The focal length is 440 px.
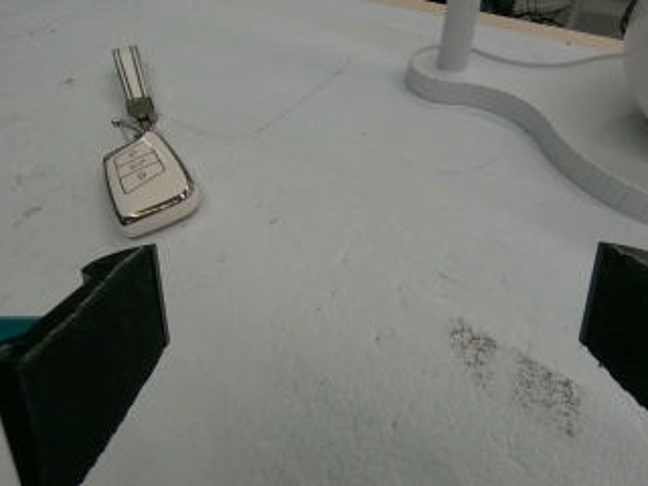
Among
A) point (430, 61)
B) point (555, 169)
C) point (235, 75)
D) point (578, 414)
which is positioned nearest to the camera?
point (578, 414)

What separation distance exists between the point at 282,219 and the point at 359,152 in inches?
2.65

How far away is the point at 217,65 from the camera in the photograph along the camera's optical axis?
33.3 centimetres

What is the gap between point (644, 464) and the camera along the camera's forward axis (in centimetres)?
14.0

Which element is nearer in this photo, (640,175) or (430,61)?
(640,175)

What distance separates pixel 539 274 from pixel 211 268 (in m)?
0.145

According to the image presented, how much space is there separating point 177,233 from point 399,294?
0.110 m

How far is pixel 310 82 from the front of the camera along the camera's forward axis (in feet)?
1.026

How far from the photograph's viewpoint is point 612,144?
0.756 feet

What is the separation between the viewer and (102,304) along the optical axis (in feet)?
0.234

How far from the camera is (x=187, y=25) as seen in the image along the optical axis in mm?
388

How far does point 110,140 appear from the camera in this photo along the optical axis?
27.0 cm

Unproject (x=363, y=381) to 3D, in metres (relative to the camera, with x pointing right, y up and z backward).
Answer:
(0.014, -0.051, -0.161)

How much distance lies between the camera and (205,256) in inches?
8.03

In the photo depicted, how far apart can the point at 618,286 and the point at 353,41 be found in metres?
0.325

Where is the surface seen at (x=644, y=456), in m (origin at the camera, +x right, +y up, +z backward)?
(0.104, -0.069, -0.141)

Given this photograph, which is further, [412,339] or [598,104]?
[598,104]

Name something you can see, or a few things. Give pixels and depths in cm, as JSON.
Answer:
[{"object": "mat", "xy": [525, 375], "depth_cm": 16.1}, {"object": "white car key fob", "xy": [148, 181], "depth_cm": 21.6}]
